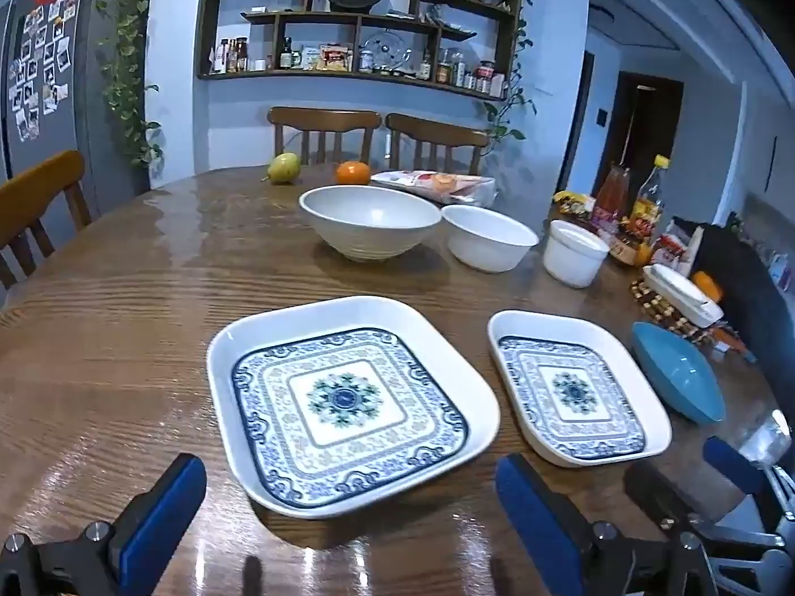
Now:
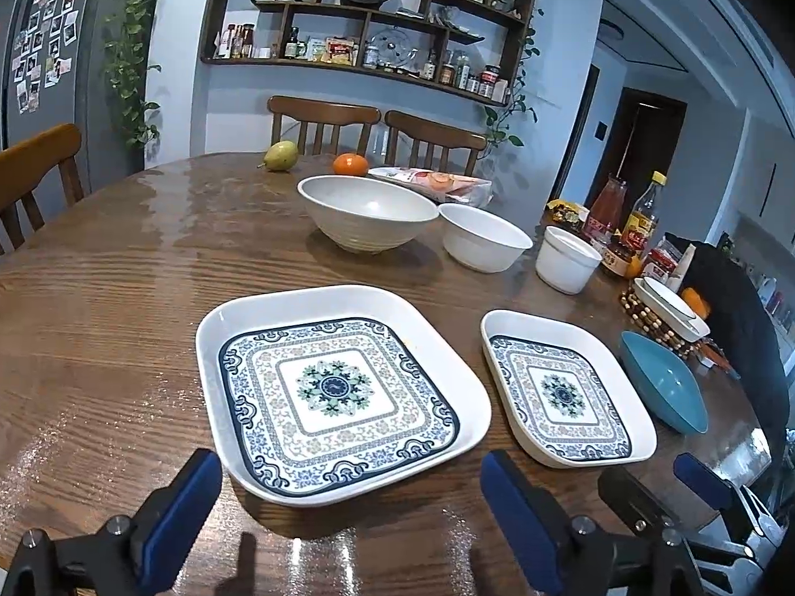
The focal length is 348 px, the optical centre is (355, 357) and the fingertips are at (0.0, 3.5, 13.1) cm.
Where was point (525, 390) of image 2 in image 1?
[536, 390]
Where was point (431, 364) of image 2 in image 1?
[439, 370]
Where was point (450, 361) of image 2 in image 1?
[458, 366]
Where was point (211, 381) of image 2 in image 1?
[224, 399]
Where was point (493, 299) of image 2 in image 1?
[502, 299]
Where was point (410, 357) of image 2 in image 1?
[418, 365]
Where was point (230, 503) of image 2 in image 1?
[246, 516]
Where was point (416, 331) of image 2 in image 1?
[424, 338]
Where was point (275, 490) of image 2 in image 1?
[288, 502]
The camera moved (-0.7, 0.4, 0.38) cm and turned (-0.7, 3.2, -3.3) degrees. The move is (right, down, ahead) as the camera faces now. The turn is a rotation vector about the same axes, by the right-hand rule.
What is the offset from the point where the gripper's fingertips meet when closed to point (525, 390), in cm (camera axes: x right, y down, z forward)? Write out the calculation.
Match in image 1: (536, 390)
Lens distortion: too large to triangulate
Depth by eye: about 22.4 cm
Right of the camera: about 12.0 cm
Down from the camera: about 2.4 cm
From the fingertips = (right, down, depth) - fingertips = (12.0, 2.4, 22.4) - (0.0, 3.5, 13.1) = (12.0, -1.1, 9.3) cm
If I closed now, would that point be between the fingertips? no
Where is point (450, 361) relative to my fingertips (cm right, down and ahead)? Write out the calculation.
Match in image 1: (458, 366)
Lens distortion: small
Corrected for the turn = (458, 366) rotated by (0.7, -3.2, 3.3) degrees = (437, 367)
Disparity in x = 437 - 450 = -13 px
Pixels from centre = 437 - 355 = 82 px
Depth = (focal length * move right - pixels from centre * move ahead) / disparity = (348 * (-0.7) - 82 * 0.38) / (-13) = (-243.6 - 31.16) / (-13) = -274.76 / (-13) = 21.1 cm
Right of the camera = (x - centre x) * depth / focal length = (450 - 355) * 21.1 / 348 = 5.8 cm
Down from the camera = (y - centre y) * depth / focal length = (361 - 357) * 21.1 / 348 = 0.2 cm
From the fingertips = (right, down, depth) - fingertips = (5.8, 0.2, 21.1) - (0.0, 3.5, 13.1) = (5.8, -3.3, 8.0) cm
If I closed now, would that point be between the fingertips? no
